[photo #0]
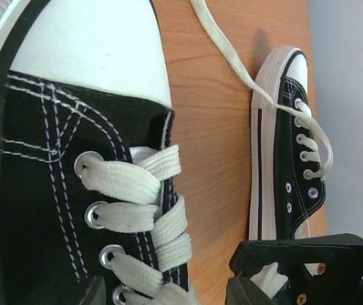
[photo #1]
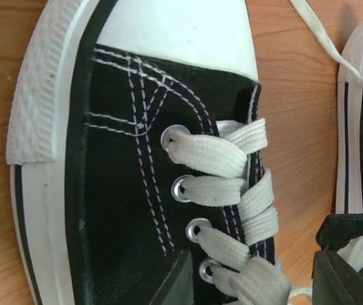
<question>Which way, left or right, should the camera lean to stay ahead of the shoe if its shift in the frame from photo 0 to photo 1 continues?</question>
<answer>Right</answer>
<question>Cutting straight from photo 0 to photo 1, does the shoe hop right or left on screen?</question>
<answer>Right</answer>
